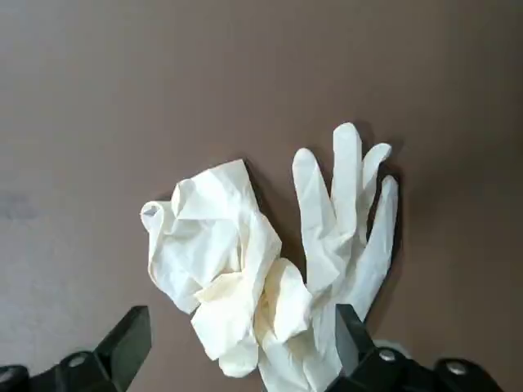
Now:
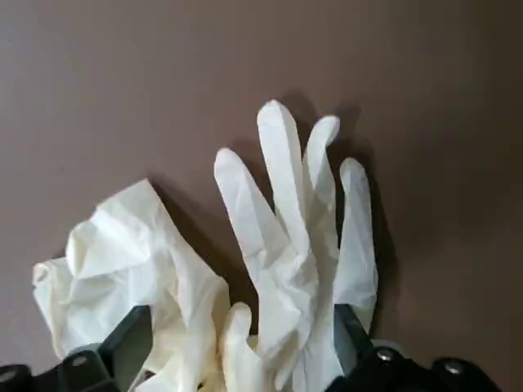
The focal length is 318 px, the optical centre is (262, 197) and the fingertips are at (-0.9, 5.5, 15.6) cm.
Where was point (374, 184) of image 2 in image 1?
[401, 197]
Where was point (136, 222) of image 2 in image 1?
[233, 188]
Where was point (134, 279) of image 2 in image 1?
[218, 228]
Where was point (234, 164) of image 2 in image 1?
[309, 161]
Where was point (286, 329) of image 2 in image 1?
[328, 282]
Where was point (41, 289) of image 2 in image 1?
[154, 219]
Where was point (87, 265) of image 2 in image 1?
[184, 210]
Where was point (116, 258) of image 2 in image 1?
[206, 210]
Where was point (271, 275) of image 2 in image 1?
[322, 244]
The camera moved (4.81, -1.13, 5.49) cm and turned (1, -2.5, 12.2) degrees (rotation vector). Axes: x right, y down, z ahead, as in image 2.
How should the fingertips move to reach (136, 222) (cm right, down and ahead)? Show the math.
Match in image 1: (233, 188)
Lens distortion: small
Without the rotation = (233, 188) rotated by (-1, 2.5, -12.2) degrees = (246, 198)
Disparity in x = 246 − 136 = 110 px
Pixels from centre = 246 − 262 = -16 px
Depth = (focal length × move right − pixels from centre × move ahead) ÷ disparity = (318 × 4.81 − (-16) × 5.49) ÷ 110 = (1529.58 − (-87.84)) ÷ 110 = 1617.42 ÷ 110 = 14.7 cm
Right of the camera = (x − centre x) × depth ÷ focal length = (136 − 262) × 14.7 ÷ 318 = -5.8 cm
Down from the camera = (y − centre y) × depth ÷ focal length = (222 − 197) × 14.7 ÷ 318 = 1.2 cm
Offset = (right, down, depth) − fingertips = (-5.8, 1.2, 14.7) − (-0.9, 5.5, 15.6) = (-4.9, -4.3, -0.9) cm
Between the fingers? no
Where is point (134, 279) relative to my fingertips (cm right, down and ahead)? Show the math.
Match in image 1: (218, 228)
Lens distortion: small
Without the rotation = (218, 228) rotated by (-1, 2.5, -12.2) degrees = (240, 241)
Disparity in x = 240 − 134 = 106 px
Pixels from centre = 240 − 262 = -22 px
Depth = (focal length × move right − pixels from centre × move ahead) ÷ disparity = (318 × 4.81 − (-22) × 5.49) ÷ 106 = (1529.58 − (-120.78)) ÷ 106 = 1650.36 ÷ 106 = 15.6 cm
Right of the camera = (x − centre x) × depth ÷ focal length = (134 − 262) × 15.6 ÷ 318 = -6.3 cm
Down from the camera = (y − centre y) × depth ÷ focal length = (279 − 197) × 15.6 ÷ 318 = 4.0 cm
Offset = (right, down, depth) − fingertips = (-6.3, 4.0, 15.6) − (-0.9, 5.5, 15.6) = (-5.4, -1.5, 0.0) cm
Between the fingers? no
